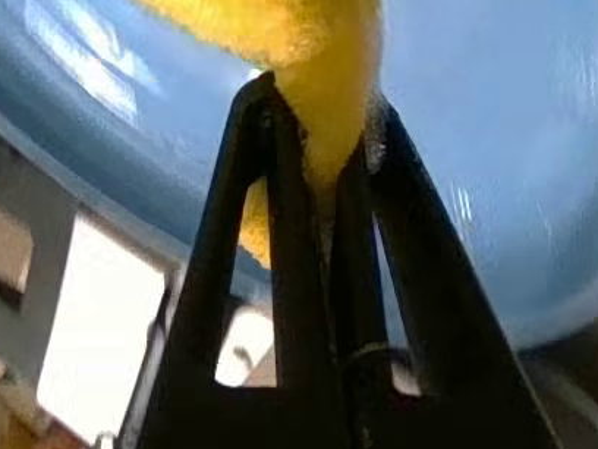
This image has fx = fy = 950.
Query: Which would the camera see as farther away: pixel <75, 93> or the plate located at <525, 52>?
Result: pixel <75, 93>
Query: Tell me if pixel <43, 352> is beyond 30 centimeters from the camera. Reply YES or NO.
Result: YES
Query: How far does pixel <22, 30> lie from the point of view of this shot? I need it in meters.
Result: 0.238 meters
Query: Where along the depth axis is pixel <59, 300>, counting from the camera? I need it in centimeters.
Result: 45.6 centimeters
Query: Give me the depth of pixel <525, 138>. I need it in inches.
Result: 7.2 inches
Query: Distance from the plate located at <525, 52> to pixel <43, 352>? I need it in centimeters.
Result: 37.2 centimeters
